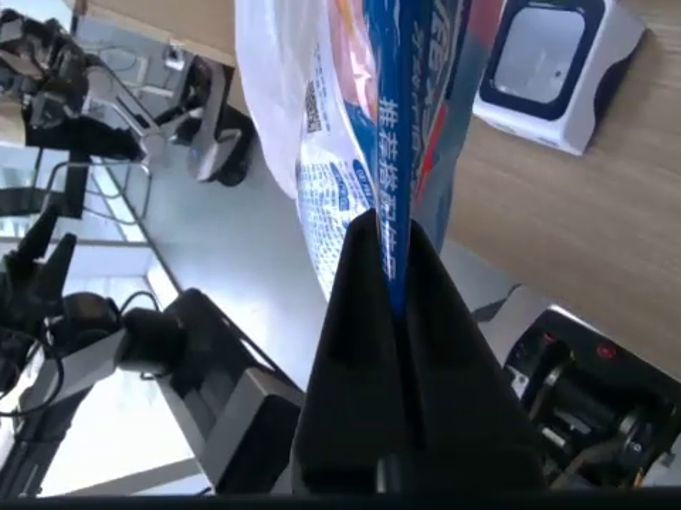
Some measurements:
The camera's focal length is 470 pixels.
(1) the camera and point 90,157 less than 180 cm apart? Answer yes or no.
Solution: no
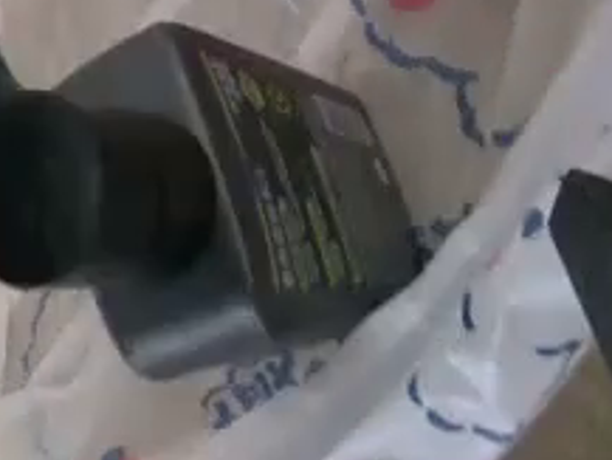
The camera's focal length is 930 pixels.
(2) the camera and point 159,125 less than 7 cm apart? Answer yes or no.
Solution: no
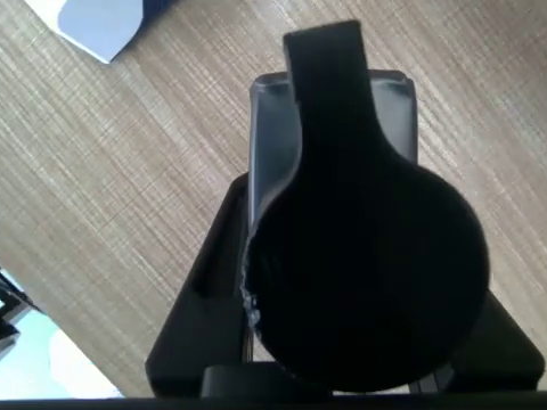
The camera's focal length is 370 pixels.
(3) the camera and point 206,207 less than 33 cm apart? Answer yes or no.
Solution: yes
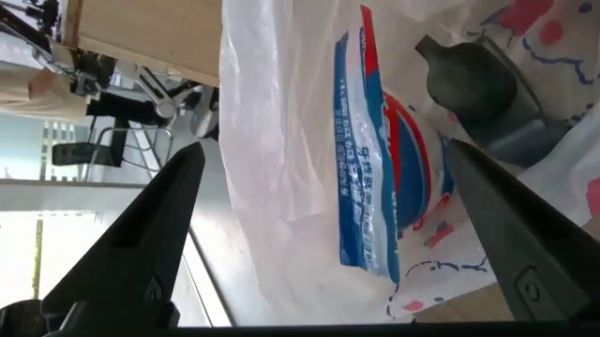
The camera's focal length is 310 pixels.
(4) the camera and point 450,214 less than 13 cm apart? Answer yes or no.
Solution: no
